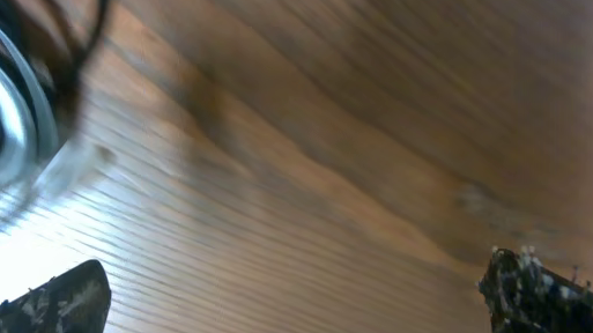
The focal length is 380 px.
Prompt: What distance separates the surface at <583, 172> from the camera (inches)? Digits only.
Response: 9

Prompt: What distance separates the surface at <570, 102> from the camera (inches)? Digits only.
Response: 8

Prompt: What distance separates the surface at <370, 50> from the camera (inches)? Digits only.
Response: 6

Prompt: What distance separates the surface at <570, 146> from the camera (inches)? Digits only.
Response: 8

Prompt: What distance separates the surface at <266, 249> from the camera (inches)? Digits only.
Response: 7

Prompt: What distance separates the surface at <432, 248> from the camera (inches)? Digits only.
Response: 8

